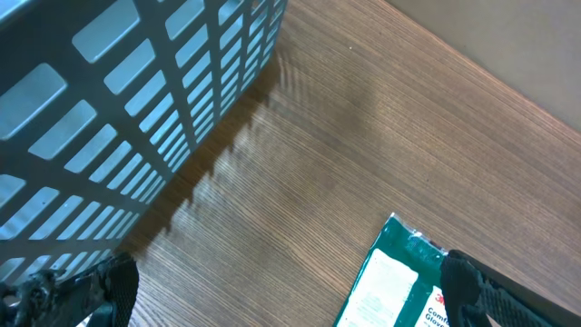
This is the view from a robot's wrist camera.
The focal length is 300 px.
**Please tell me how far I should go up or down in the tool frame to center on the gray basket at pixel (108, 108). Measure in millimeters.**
Up: 38 mm.

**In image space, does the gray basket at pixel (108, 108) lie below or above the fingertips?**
Above.

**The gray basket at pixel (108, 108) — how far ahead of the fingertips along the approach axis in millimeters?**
Roughly 55 mm.

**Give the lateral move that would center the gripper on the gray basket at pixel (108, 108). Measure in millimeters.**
Left: 80 mm.

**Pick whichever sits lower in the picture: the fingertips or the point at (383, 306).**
The point at (383, 306).

